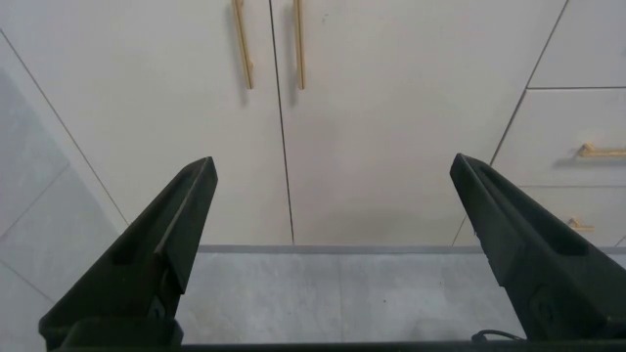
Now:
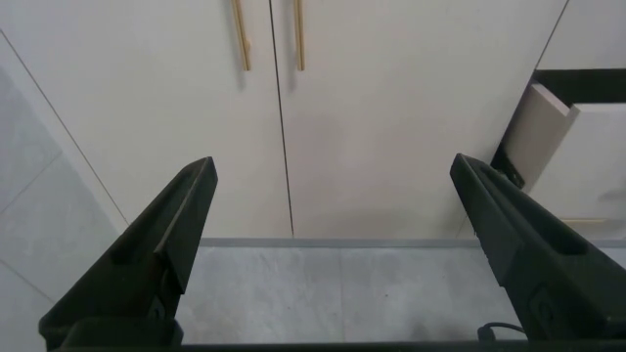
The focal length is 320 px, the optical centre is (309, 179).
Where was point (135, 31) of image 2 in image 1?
[141, 49]
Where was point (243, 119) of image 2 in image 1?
[245, 132]
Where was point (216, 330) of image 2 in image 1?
[218, 336]
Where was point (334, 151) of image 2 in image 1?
[333, 162]
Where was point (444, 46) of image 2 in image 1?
[439, 64]
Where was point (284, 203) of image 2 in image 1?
[284, 212]
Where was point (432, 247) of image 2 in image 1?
[430, 253]
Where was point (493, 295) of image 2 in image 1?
[489, 301]
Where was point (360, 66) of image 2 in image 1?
[358, 83]
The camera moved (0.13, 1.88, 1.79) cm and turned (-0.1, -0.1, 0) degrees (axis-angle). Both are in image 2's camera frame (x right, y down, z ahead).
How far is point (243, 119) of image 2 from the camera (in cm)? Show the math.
Match in image 1: (245, 132)
Lens distortion: small
With the camera's turn undone = (245, 132) rotated by (0.1, 0.1, 0) degrees = (246, 131)
Disparity in y = 131 - 119 = 12 px
Pixels from centre = 131 - 179 = -48 px
Depth = (focal length * move down - pixels from centre * move ahead) / disparity = (320 * 1.88 - (-48) * 1.79) / 12 = (601.6 - (-85.92)) / 12 = 687.52 / 12 = 57.3 cm
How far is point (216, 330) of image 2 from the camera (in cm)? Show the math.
Match in image 1: (218, 336)
Lens distortion: small
With the camera's turn undone = (218, 336) rotated by (0.1, 0.1, 0) degrees = (219, 335)
Disparity in y = 335 - 330 = 5 px, too small to triangulate
Depth ≈ 75.4 cm
